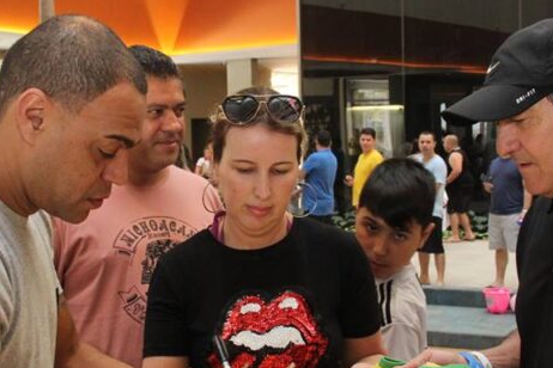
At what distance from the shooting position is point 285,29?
15009 millimetres

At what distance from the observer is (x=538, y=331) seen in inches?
68.4

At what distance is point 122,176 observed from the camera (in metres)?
1.37

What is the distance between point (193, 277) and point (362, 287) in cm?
37

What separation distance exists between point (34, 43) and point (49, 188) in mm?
233

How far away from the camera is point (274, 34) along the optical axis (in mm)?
15077

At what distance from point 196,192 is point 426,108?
1130cm

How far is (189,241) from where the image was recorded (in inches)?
70.8

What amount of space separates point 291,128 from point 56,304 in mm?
655

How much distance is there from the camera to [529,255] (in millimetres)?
1859

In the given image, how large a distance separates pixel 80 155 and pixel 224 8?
14.6 m

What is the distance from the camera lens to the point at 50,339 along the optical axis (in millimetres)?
1385

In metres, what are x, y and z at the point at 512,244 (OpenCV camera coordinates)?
(2.26, 0.58, 7.98)

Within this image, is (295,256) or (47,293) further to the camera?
(295,256)

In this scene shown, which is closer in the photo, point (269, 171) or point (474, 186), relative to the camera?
point (269, 171)

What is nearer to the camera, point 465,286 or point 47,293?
point 47,293

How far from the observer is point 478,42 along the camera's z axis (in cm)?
1274

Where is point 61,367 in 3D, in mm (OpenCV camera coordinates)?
(-427, 365, 1615)

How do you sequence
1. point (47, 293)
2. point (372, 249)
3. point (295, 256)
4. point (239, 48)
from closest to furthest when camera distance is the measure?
point (47, 293) → point (295, 256) → point (372, 249) → point (239, 48)

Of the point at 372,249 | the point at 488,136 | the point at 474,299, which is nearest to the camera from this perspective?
the point at 372,249

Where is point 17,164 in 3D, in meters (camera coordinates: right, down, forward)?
(-0.41, -0.03, 1.29)

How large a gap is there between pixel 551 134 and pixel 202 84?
1708 centimetres

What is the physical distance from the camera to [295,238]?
1.79 m
